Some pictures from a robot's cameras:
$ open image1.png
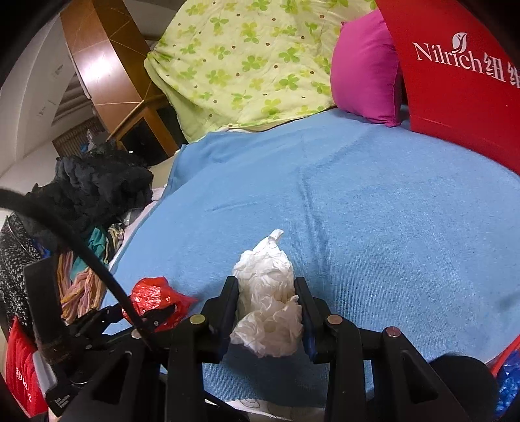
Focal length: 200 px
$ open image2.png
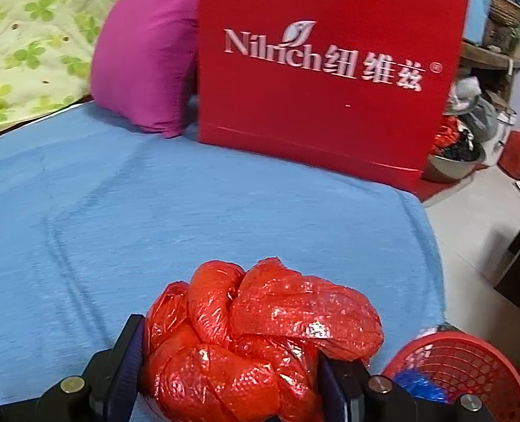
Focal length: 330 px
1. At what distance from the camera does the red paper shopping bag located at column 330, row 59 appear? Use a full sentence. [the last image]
From the lens, the red paper shopping bag located at column 330, row 59 is about 35.2 cm away.
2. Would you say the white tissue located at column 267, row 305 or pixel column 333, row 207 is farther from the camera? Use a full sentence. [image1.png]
Of the white tissue located at column 267, row 305 and pixel column 333, row 207, the camera is farther from pixel column 333, row 207.
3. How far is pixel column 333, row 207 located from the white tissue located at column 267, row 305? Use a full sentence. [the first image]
In the real scene, pixel column 333, row 207 and the white tissue located at column 267, row 305 are separated by 18.0 cm, point to point.
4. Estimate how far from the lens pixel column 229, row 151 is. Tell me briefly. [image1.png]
The depth at pixel column 229, row 151 is 65.0 cm.
